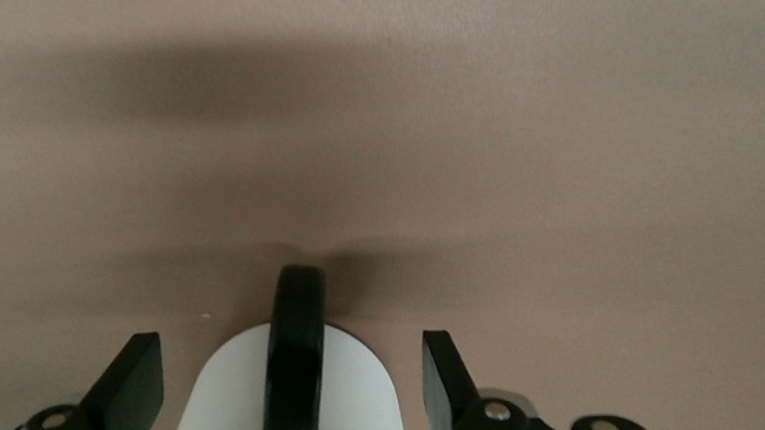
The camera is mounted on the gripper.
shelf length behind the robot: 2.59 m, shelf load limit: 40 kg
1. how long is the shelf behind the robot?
2.59 m
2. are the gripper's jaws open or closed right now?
the jaws are open, with a wide gap between them.
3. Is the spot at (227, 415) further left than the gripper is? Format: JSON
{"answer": true}
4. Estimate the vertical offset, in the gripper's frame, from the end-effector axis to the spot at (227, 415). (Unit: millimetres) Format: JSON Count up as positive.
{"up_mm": -25}
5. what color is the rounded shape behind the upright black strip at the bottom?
white
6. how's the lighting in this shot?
dim, with soft shadows
